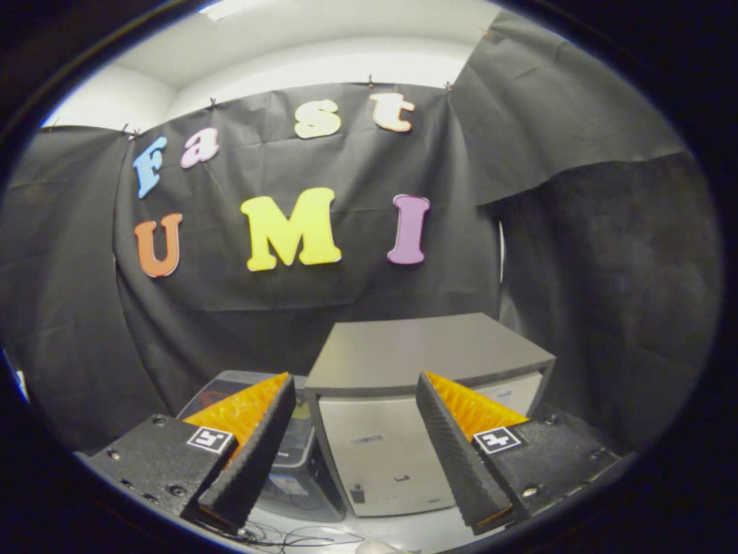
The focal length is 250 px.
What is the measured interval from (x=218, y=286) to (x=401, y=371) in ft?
2.767

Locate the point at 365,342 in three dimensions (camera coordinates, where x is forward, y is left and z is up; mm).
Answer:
(428, 6, -133)

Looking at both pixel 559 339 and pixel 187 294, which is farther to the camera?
pixel 187 294

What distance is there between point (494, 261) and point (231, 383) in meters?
0.994

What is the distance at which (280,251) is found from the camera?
85.0 centimetres

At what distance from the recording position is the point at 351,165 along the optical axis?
0.838m

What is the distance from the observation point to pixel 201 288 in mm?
841

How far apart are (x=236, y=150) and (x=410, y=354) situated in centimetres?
109.2

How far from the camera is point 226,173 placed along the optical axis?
0.820 m

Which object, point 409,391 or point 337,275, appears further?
point 337,275

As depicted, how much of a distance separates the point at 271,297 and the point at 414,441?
0.757 m

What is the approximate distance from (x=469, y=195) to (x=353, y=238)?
486 millimetres

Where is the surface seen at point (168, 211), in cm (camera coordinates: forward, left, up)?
(79.5, 89.2, 34.0)

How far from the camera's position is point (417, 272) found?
0.908 m

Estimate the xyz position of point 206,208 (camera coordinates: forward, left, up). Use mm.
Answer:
(823, 668, 330)

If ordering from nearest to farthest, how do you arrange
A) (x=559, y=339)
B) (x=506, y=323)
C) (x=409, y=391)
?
1. (x=409, y=391)
2. (x=559, y=339)
3. (x=506, y=323)

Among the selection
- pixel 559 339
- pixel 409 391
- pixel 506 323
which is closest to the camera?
pixel 409 391

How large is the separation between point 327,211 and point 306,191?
4.87 inches

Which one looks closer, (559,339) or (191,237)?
(559,339)

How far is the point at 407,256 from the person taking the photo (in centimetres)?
89.1

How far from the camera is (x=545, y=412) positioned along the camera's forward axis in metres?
0.565

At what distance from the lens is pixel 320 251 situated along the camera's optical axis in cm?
86.1

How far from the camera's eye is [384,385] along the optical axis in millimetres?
270
